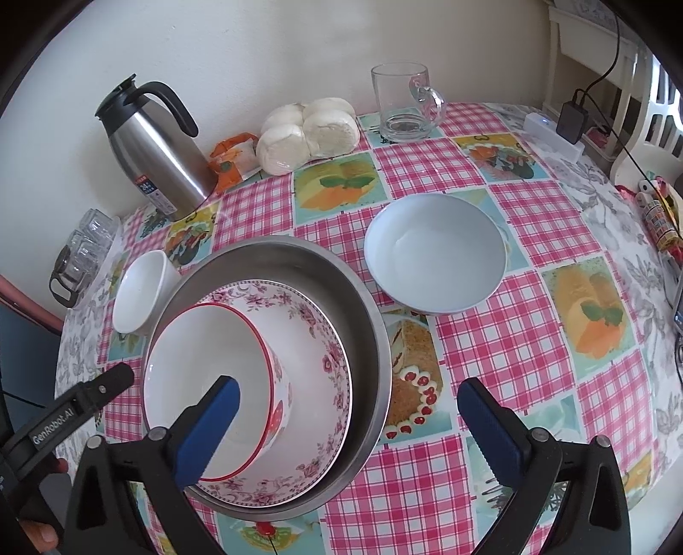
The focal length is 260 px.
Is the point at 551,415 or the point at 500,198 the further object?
the point at 500,198

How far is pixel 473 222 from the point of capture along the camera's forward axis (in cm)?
20.3

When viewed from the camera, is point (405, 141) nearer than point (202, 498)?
No

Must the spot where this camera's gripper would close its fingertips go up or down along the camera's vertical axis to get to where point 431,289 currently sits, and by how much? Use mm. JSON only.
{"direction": "up", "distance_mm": 46}

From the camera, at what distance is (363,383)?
16.9 centimetres

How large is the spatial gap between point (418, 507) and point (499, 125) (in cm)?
53.7

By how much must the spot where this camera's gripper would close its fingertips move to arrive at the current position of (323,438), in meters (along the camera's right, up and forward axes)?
(-0.017, -0.058, 0.035)

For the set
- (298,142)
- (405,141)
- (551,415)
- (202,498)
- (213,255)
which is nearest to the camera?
(202,498)

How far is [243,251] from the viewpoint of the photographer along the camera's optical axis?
229mm

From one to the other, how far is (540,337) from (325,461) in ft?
0.686

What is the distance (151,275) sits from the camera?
0.959 feet

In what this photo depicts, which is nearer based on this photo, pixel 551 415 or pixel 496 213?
pixel 551 415

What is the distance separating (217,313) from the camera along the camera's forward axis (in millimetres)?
160

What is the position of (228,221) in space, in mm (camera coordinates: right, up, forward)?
(-170, 114, 339)

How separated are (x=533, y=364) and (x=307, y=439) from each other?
0.652ft

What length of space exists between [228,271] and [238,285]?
3.7 centimetres

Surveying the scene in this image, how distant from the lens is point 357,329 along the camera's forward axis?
0.607 feet

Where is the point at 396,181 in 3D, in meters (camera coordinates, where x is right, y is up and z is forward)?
(0.063, 0.149, 0.299)

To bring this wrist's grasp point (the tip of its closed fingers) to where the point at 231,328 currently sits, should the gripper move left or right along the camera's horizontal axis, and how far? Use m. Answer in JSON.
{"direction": "left", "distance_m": 0.082}

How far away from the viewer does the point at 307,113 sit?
0.315 metres

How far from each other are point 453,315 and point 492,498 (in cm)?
17.0

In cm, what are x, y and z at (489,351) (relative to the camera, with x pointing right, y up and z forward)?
(12.4, -4.4, 20.0)

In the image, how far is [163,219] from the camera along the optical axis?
41.0cm

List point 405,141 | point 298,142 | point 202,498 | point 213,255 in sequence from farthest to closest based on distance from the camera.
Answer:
point 405,141 → point 298,142 → point 213,255 → point 202,498

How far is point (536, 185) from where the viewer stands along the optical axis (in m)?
0.257

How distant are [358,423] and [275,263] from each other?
153 mm

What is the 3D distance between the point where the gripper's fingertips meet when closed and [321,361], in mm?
65
